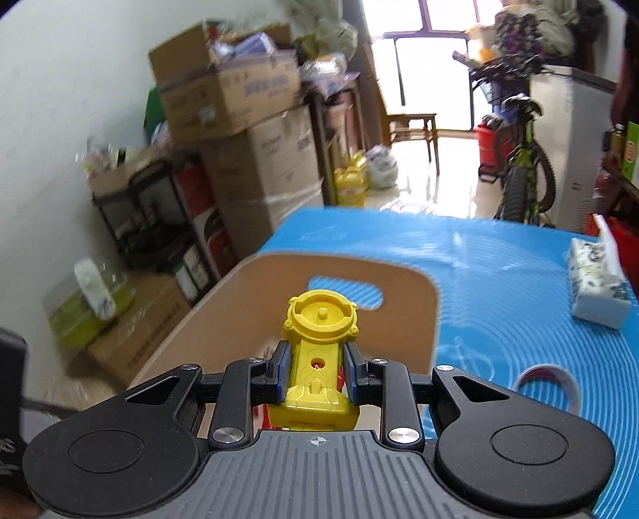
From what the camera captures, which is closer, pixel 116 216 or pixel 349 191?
pixel 116 216

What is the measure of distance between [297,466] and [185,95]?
95.7cm

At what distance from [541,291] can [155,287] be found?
3.429ft

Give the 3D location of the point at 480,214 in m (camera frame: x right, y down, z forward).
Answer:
(0.860, -0.358, 1.397)

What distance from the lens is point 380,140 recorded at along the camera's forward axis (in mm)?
1858

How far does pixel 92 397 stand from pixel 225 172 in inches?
33.54

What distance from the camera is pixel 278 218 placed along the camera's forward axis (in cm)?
103.7

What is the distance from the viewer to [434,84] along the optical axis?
2.322 m

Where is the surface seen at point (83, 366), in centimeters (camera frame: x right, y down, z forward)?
(-90.1, 32.7, 85.0)

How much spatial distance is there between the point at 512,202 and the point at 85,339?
122.3 cm

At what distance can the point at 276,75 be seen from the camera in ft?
2.766

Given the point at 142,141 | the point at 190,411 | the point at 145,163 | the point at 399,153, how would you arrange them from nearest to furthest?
the point at 190,411
the point at 145,163
the point at 142,141
the point at 399,153

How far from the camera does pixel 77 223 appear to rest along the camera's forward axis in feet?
2.814

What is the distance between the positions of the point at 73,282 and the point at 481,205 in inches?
76.29

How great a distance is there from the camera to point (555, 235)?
424 millimetres

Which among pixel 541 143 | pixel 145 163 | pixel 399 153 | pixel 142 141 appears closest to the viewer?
pixel 145 163

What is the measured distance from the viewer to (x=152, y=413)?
0.060 metres

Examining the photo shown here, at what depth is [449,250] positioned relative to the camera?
0.443m

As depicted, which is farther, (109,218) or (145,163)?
(109,218)

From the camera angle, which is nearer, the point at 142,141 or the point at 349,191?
the point at 142,141

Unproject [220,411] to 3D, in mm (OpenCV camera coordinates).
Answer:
(-24, 32, 66)

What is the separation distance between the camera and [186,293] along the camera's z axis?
1074 millimetres

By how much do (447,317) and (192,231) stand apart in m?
0.979
